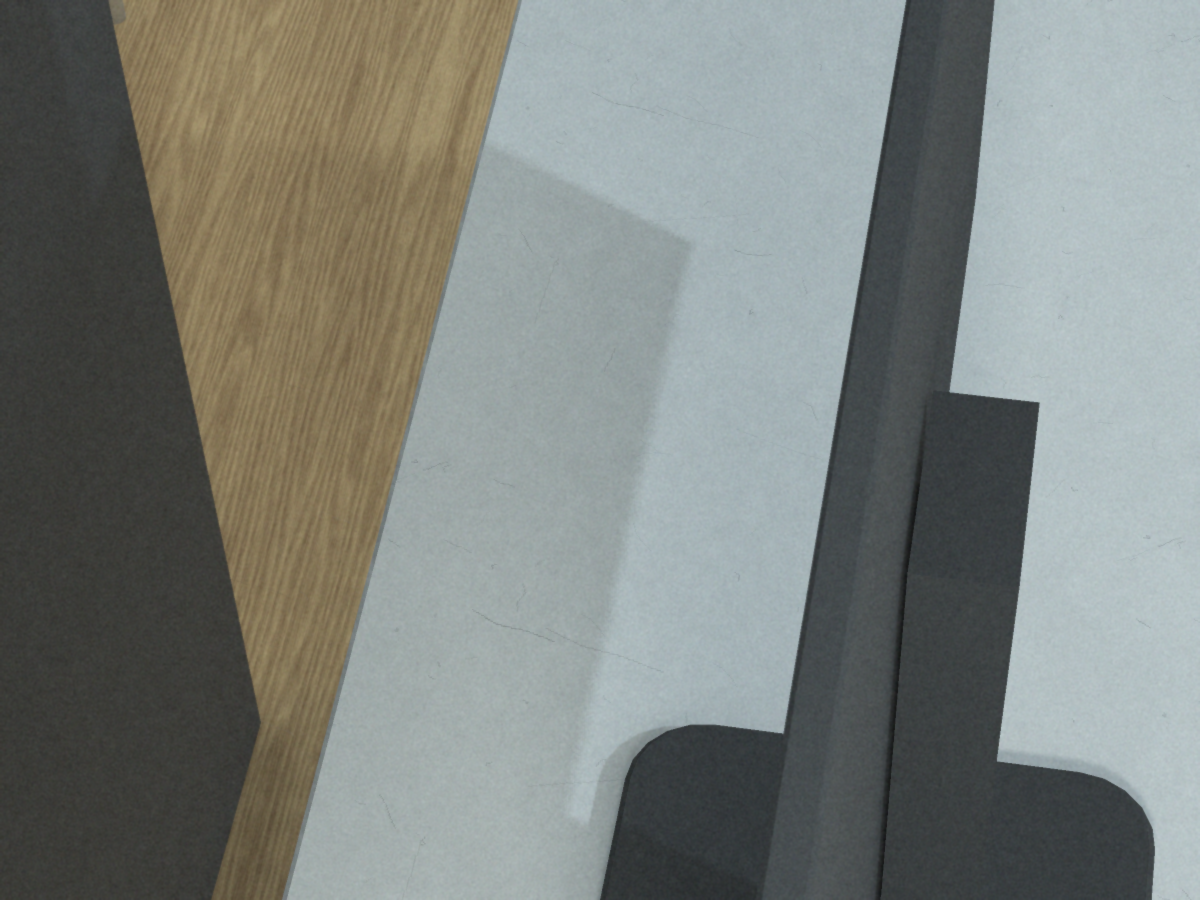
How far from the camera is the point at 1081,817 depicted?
0.927 metres

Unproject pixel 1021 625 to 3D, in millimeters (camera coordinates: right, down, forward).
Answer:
(143, 59, 989)

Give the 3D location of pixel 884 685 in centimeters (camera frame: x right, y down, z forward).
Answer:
(6.2, 5.1, 63.2)

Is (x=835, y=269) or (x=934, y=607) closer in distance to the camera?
(x=934, y=607)

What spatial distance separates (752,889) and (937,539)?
0.926 feet

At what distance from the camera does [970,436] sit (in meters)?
0.678

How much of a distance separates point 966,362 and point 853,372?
1.938 ft

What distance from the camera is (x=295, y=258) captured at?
2.089 m

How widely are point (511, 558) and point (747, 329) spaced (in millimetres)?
135

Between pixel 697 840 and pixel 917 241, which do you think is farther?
pixel 697 840

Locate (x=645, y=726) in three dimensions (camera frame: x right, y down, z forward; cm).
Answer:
(1.5, 9.2, 96.7)

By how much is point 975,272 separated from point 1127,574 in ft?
0.489

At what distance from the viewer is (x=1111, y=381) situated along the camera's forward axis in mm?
1057

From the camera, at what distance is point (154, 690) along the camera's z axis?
1576mm

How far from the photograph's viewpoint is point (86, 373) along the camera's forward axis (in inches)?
55.05

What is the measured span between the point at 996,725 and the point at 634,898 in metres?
0.248

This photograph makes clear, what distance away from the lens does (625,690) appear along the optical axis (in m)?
0.977

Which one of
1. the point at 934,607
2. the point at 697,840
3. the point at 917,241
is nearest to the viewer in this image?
the point at 917,241

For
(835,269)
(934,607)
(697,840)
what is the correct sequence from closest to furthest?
(934,607) → (697,840) → (835,269)

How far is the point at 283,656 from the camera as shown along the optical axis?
1.864 m

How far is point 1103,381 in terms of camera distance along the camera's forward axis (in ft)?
3.470

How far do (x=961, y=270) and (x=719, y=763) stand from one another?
0.178 m
